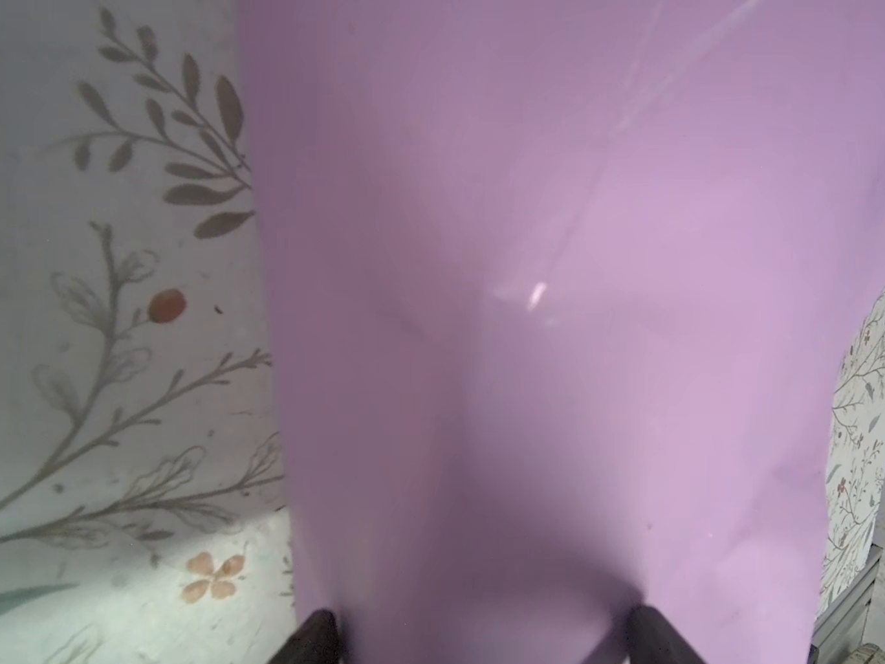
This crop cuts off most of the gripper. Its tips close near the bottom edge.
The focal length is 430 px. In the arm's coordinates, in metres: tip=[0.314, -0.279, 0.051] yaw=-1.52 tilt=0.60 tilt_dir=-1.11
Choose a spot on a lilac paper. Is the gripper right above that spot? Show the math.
Lilac paper: at (590, 206)
Spot straight below the gripper: (484, 634)
Gap right in the image ~ 0.003 m
Gap up in the image ~ 0.080 m
Image right, in the arm's axes = (cos(yaw), sin(yaw)) = (cos(-1.52), sin(-1.52)) = (0.051, -0.999)
Image up, in the arm's axes = (-sin(yaw), cos(yaw)) = (0.999, 0.051)
Move = gap right * image right + gap up * image up = 0.003 * (0.051, -0.999) + 0.080 * (0.999, 0.051) = (0.080, 0.001) m
Goal = tip + move = (0.314, -0.279) + (0.080, 0.001) = (0.394, -0.278) m
Length of the move = sqrt(0.080**2 + 0.001**2) = 0.080 m
Lined up (within 0.02 m)? 0.080 >= 0.02, so no
